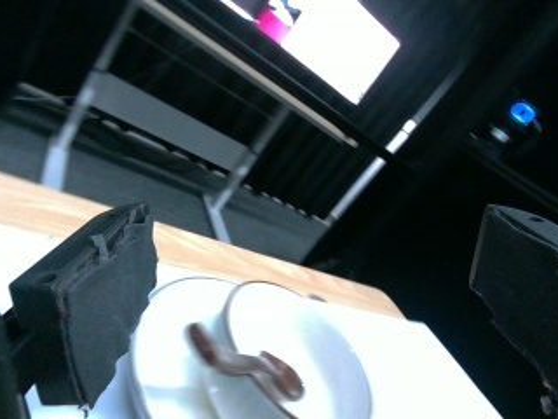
pixel <65, 391> ↔ pixel <56, 116> distance (inches) ... 78
bright screen pixel ... <326, 34>
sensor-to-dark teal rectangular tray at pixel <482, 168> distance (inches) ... dark teal rectangular tray not visible
closer to viewer pixel <81, 177> vs pixel <122, 318> ... pixel <122, 318>
